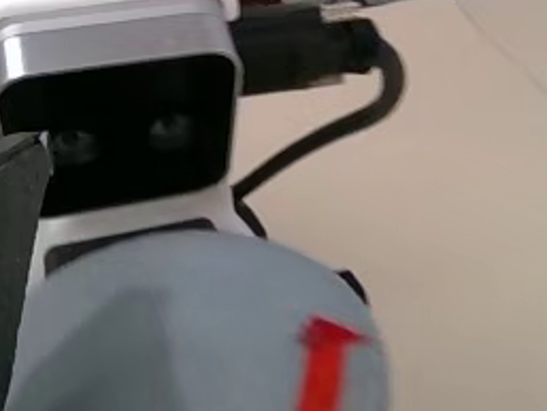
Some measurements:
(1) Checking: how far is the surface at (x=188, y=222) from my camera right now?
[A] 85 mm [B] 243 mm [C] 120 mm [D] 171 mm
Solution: D
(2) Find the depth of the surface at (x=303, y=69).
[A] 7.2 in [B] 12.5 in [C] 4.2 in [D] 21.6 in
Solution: A
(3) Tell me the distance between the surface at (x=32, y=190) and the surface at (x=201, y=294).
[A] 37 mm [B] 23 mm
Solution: B
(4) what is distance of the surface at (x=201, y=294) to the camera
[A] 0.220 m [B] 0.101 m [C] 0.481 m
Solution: B
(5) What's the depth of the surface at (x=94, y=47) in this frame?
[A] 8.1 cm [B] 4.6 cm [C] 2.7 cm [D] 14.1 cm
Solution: D
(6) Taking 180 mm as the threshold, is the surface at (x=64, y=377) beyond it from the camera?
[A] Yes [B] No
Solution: B
